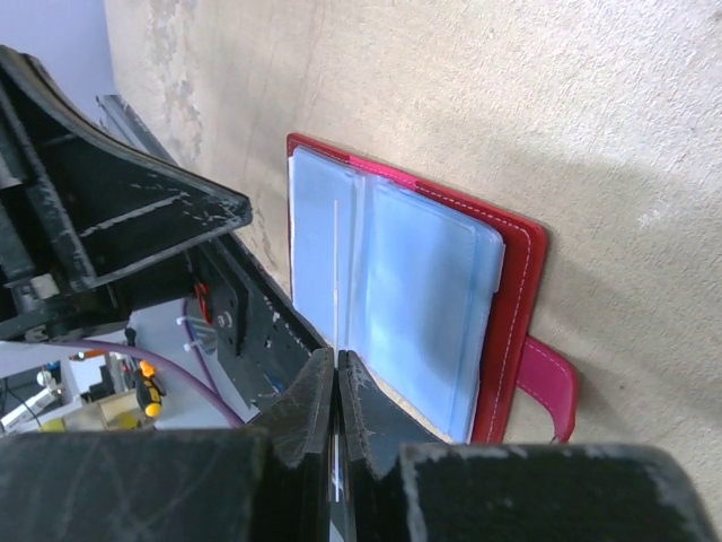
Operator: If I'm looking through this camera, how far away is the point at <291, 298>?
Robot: 0.313 metres
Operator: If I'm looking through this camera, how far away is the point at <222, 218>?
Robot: 0.242 metres
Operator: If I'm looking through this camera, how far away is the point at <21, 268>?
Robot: 0.191 metres
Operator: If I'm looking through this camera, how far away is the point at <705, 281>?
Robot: 0.124 metres
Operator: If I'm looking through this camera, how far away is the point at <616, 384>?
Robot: 0.150 metres
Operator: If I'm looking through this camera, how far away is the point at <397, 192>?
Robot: 0.193 metres
